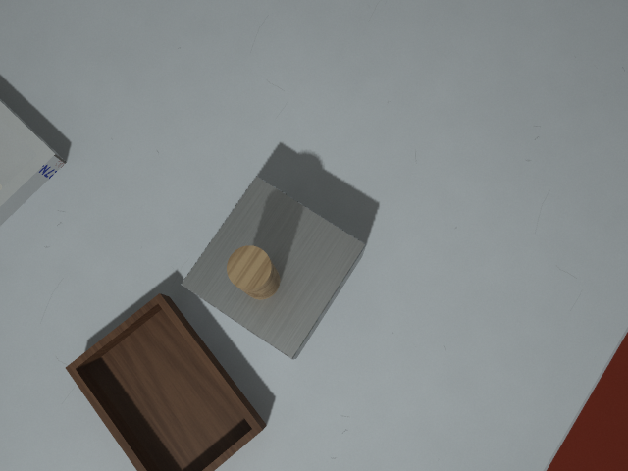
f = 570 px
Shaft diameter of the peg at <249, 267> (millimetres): 18 mm
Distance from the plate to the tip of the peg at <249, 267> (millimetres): 42 mm
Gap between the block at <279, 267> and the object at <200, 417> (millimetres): 13 mm
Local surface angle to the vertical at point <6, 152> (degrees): 90°
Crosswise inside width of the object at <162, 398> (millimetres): 50 mm
